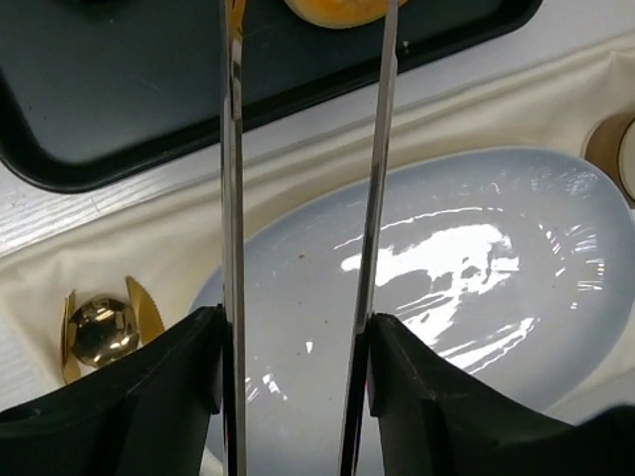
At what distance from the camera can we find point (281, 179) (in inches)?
12.43

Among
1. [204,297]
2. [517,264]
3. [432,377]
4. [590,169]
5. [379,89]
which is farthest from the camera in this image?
[517,264]

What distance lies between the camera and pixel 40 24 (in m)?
0.283

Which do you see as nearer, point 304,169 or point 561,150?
point 304,169

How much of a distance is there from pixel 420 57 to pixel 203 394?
263 millimetres

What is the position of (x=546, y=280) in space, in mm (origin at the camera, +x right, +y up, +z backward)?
(163, -30, -368)

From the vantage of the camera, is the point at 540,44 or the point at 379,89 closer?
the point at 379,89

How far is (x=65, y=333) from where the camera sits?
0.922 feet

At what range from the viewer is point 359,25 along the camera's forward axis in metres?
0.327

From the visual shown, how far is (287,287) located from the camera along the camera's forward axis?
0.320m

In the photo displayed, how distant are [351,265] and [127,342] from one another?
0.464ft

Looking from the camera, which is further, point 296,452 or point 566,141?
point 566,141

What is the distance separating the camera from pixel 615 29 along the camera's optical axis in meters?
0.374

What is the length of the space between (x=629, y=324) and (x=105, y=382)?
0.410 metres

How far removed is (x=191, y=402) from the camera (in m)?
0.116

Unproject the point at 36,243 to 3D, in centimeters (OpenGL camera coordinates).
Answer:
(-15.8, -0.3, -29.0)

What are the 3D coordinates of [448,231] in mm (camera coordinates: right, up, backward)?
(87, 4, -347)

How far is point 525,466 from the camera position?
0.146 ft

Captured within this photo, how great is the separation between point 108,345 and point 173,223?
7.7 cm

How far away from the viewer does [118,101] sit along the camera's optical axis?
0.296 m

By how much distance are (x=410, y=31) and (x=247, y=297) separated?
196 mm

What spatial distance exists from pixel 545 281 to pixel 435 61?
0.558 feet

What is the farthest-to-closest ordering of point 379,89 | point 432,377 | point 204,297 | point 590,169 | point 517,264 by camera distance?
point 517,264, point 590,169, point 379,89, point 204,297, point 432,377
